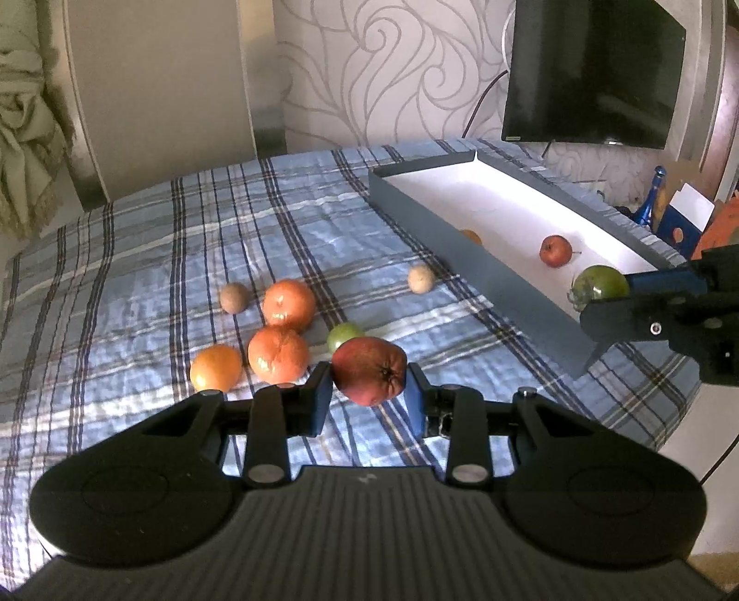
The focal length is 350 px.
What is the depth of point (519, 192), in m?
0.396
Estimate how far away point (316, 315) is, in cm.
26.8
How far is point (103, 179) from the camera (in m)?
0.440
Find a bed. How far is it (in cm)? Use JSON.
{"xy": [139, 278], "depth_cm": 30.7}
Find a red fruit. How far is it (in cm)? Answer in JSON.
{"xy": [370, 377], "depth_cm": 13.8}
